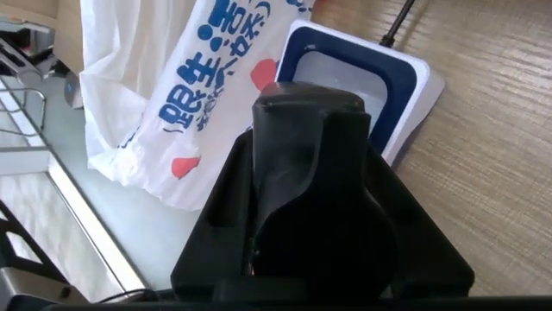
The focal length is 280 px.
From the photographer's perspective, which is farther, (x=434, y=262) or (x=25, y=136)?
(x=25, y=136)

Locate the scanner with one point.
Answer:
[405, 78]

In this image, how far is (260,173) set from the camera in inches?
3.66

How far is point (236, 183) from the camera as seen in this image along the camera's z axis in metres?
0.097

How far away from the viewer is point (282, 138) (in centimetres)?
9.0

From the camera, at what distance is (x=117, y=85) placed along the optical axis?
0.303m

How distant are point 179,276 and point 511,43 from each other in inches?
7.96

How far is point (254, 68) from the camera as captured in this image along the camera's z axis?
221 millimetres

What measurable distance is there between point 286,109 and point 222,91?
0.134m

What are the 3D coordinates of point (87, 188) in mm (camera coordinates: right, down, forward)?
(-1298, 236, 1928)

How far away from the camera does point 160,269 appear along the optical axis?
59.03 inches

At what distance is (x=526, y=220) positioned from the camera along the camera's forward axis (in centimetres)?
15.5

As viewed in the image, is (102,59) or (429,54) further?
(102,59)

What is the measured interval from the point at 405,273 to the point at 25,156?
9.457ft

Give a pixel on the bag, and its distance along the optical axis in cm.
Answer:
(198, 95), 19.9 cm

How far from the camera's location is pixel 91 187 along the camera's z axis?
6.225ft

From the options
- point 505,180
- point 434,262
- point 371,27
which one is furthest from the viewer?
point 371,27

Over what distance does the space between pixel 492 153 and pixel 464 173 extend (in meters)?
0.018

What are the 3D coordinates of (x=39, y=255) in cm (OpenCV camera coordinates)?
(-32.7, 13.9, 38.5)
